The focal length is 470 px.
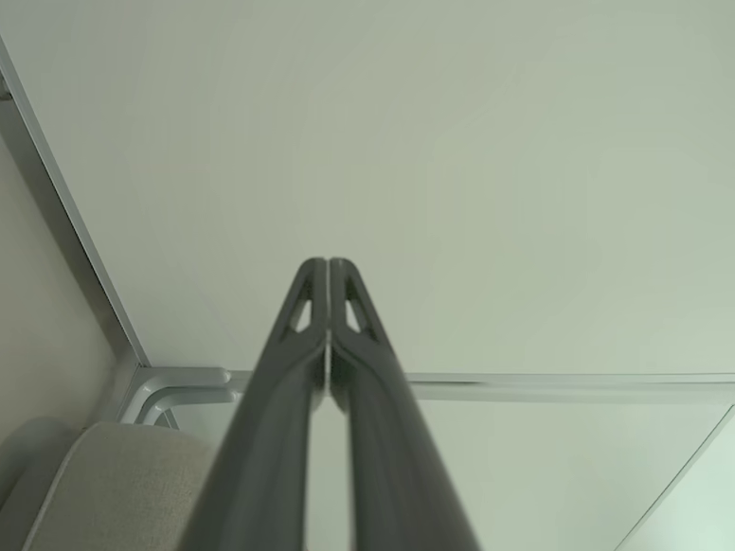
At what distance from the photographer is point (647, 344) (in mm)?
857

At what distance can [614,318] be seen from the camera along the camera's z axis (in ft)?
2.670

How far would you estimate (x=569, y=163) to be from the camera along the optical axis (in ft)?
2.019

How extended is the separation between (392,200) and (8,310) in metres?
0.571

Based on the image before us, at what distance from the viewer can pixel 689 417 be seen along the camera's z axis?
3.294 feet

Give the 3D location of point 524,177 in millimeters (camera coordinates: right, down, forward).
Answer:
(206, -131, 627)

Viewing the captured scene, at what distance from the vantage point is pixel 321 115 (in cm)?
55.8

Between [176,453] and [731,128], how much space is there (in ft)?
2.697

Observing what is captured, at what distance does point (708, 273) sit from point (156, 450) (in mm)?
850

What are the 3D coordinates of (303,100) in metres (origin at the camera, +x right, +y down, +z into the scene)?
(-0.076, -0.214, 0.545)

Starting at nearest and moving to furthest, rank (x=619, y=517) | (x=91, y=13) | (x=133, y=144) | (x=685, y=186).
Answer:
(x=91, y=13), (x=133, y=144), (x=685, y=186), (x=619, y=517)

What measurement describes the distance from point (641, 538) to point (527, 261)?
116.0 centimetres

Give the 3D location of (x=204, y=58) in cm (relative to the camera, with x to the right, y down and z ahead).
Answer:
(-18.9, -25.5, 50.6)

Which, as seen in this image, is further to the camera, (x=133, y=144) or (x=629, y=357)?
(x=629, y=357)

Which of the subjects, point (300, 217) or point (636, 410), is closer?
point (300, 217)

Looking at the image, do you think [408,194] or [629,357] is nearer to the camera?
[408,194]

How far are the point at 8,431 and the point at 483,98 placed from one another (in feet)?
2.573

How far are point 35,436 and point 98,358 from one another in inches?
7.86

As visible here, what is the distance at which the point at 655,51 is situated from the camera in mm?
520

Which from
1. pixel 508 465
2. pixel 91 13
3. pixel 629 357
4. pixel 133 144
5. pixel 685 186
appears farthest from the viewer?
pixel 508 465

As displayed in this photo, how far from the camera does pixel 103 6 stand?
463 mm

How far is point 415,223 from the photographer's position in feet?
2.207

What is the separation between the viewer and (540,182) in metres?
0.632
